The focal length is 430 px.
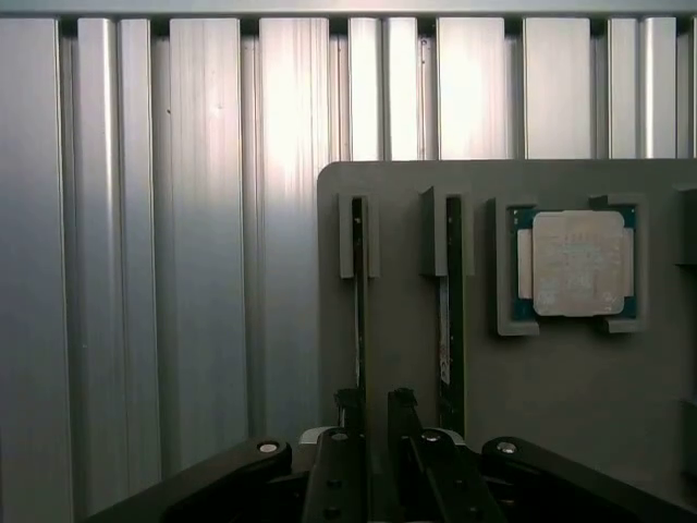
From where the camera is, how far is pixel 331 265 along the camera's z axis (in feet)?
0.61

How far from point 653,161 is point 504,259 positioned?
0.09 meters

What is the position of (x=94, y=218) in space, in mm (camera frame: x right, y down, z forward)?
(-112, -22, 189)

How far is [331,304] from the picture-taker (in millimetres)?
186

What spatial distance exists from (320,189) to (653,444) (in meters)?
0.19

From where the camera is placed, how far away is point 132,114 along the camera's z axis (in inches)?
7.45

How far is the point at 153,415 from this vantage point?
190 mm

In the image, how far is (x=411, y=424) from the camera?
11.6 centimetres

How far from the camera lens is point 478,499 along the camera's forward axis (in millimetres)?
77

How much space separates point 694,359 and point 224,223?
21.7 centimetres

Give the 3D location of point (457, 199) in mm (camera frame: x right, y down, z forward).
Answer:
(41, -25, 160)

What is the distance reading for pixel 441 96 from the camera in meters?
0.19

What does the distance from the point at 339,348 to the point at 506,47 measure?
157mm

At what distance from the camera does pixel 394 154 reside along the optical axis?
192mm
